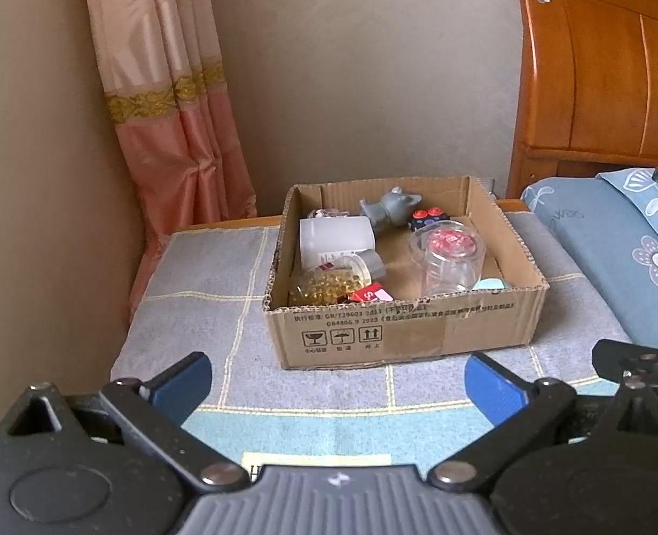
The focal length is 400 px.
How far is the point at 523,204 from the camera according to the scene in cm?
57.8

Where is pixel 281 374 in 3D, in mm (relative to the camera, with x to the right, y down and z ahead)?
(-45, 101, 364)

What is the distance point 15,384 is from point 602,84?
4.198ft

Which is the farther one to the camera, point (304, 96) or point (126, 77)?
point (304, 96)

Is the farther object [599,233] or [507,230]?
[599,233]

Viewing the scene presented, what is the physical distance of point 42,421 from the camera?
0.247 feet

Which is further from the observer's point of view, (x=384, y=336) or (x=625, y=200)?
(x=625, y=200)

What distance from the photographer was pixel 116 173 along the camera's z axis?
70.3 centimetres

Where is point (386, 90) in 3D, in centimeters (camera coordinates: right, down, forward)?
(14.5, -44.8, 93.3)

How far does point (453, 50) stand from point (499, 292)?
80.3cm

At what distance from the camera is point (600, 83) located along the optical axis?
2.330 ft

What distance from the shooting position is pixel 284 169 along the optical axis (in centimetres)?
106.9

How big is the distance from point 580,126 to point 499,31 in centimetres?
31.6

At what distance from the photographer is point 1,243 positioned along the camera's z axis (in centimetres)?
40.8

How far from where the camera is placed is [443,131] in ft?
3.262

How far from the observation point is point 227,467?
63mm

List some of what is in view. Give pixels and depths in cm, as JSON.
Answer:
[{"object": "white cup", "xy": [337, 235], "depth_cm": 44.4}, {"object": "grey animal figurine", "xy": [390, 208], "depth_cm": 48.8}, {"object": "cardboard box", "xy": [396, 331], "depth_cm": 33.4}, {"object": "wall", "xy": [23, 223], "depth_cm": 45.2}]

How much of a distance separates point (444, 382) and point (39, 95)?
679 millimetres
